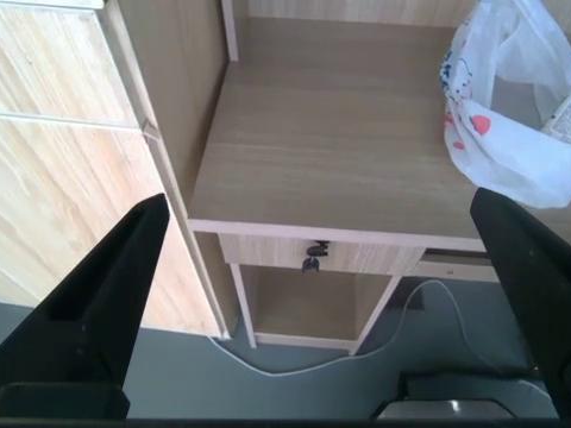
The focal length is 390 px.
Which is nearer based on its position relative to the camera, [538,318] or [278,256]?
[538,318]

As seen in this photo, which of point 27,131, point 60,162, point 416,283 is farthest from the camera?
point 416,283

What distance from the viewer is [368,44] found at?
0.705 meters

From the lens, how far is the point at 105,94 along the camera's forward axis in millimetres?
384

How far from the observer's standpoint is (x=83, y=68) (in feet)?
1.185

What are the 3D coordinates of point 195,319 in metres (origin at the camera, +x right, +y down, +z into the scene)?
(-0.211, 0.249, 0.926)

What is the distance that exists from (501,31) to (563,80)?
4.69 inches

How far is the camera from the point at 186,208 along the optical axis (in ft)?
1.799

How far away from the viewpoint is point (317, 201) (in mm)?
503

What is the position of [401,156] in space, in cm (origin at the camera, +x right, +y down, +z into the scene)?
(16.0, -7.9, 55.2)

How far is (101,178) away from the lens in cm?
49.9

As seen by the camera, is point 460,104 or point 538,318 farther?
point 460,104

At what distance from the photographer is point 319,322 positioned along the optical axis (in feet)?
3.297

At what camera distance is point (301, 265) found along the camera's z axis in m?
0.583

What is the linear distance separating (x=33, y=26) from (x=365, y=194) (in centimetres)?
38.5

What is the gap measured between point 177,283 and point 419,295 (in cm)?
73.7

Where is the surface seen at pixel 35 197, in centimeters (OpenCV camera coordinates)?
(-35.6, -2.2, 55.9)

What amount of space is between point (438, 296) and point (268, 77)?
2.784ft

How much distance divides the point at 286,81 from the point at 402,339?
0.792 meters

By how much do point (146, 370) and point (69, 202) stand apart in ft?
2.157

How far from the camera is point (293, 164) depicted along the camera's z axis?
537 millimetres

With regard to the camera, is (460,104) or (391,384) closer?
(460,104)

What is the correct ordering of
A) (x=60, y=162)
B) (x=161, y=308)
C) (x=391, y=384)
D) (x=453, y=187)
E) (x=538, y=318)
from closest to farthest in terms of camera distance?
(x=538, y=318), (x=60, y=162), (x=453, y=187), (x=161, y=308), (x=391, y=384)
